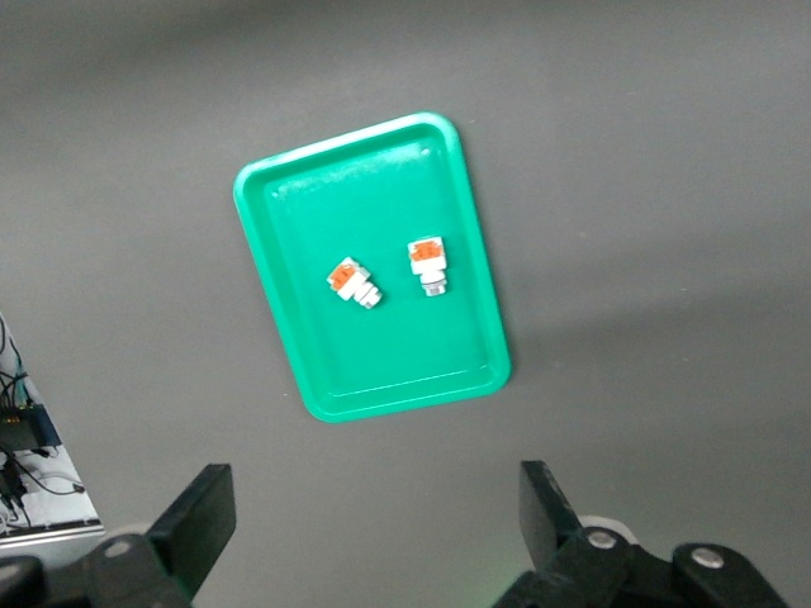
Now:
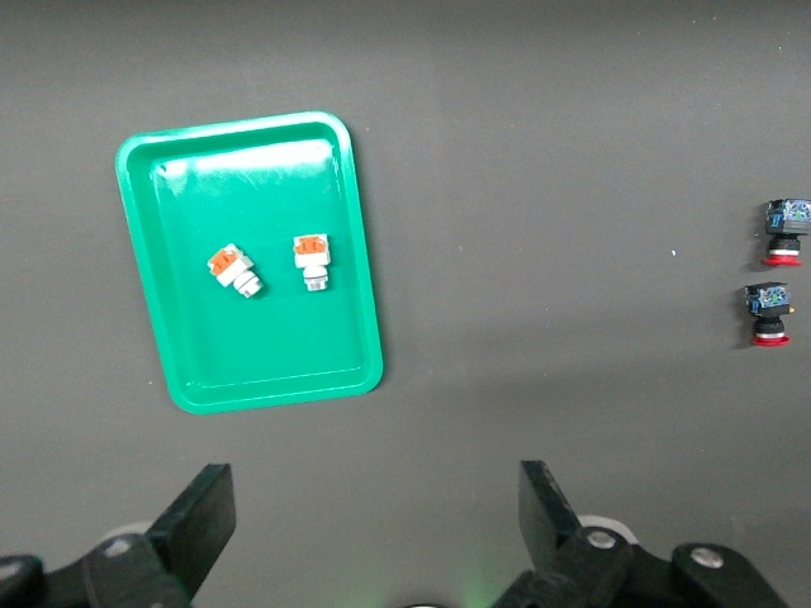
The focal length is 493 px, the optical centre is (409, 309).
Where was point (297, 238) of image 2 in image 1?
[412, 245]
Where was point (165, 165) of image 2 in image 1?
[277, 188]
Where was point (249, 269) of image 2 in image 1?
[367, 280]
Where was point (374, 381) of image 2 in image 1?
[502, 379]
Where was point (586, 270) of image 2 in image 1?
[729, 241]
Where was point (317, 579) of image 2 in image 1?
[459, 570]
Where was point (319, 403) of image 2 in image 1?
[448, 404]
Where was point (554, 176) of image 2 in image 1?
[685, 142]
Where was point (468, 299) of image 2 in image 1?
[595, 287]
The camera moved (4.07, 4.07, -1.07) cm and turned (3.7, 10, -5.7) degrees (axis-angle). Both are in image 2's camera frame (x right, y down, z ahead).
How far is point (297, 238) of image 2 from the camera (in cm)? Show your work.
Match in image 1: (412, 245)
Lens distortion: small
Without the rotation = (412, 245) rotated by (-3.7, -10, 5.7) degrees = (330, 273)
Parallax in y = 273 - 238 = 35 px
Pixels from centre = 273 - 309 = -36 px
Depth = (focal length * move down - pixels from centre * move ahead) / parallax = (493 * 4.07 - (-36) * (-1.07)) / 35 = (2006.51 - 38.52) / 35 = 1967.99 / 35 = 56.2 cm
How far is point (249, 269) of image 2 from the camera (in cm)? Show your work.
Match in image 1: (367, 280)
Lens distortion: small
Without the rotation = (367, 280) rotated by (-3.7, -10, 5.7) degrees = (280, 303)
Parallax in y = 303 - 269 = 34 px
Pixels from centre = 303 - 309 = -6 px
Depth = (focal length * move down - pixels from centre * move ahead) / parallax = (493 * 4.07 - (-6) * (-1.07)) / 34 = (2006.51 - 6.42) / 34 = 2000.09 / 34 = 58.8 cm
